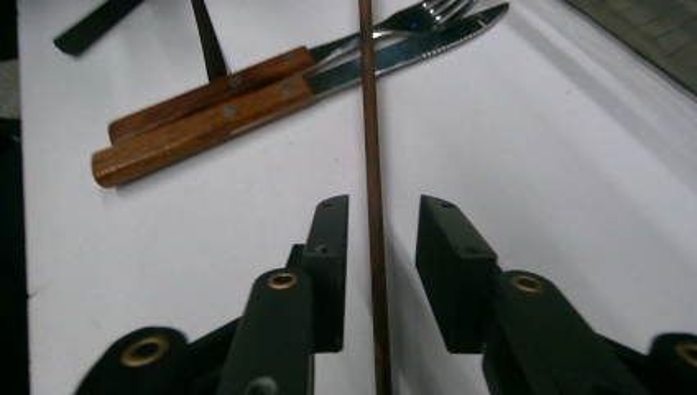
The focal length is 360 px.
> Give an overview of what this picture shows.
A black two-jaw gripper reaches over a white surface, with a thin brown stick running between its jaws. Beyond it lie a fork and a serrated knife with wooden handles. Some dark objects are at the upper left, and a greyish patterned surface is in the upper right corner.
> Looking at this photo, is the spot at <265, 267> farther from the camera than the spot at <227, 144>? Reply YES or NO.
NO
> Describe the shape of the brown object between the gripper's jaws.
Long, thin and straight
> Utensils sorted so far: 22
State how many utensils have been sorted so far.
22 utensils
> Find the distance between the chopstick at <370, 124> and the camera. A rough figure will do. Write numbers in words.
fifteen centimetres
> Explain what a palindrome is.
A palindrome is a word or phrase that reads the same forwards and backwards, such as "level".
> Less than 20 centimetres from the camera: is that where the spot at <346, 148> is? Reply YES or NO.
YES
